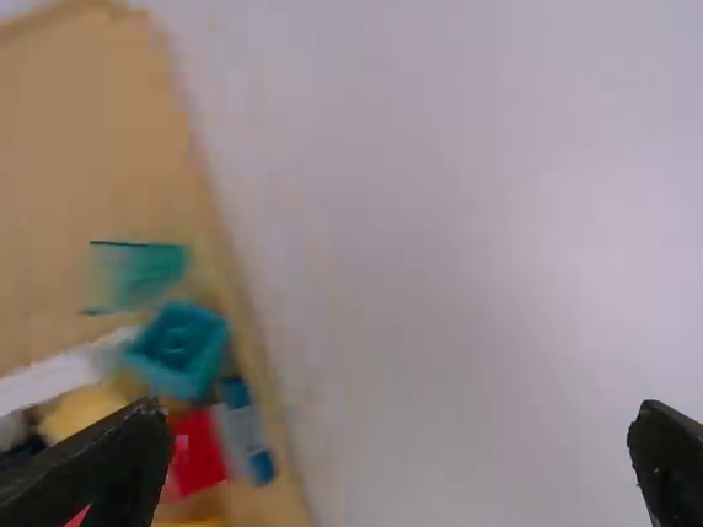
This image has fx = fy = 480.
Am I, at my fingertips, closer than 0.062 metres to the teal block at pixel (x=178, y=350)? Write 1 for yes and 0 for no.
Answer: 0
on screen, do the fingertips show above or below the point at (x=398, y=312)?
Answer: below
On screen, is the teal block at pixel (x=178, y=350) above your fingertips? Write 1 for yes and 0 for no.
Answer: 1
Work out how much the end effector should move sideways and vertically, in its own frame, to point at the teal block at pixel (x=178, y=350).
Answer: left 0.095 metres, down 0.057 metres
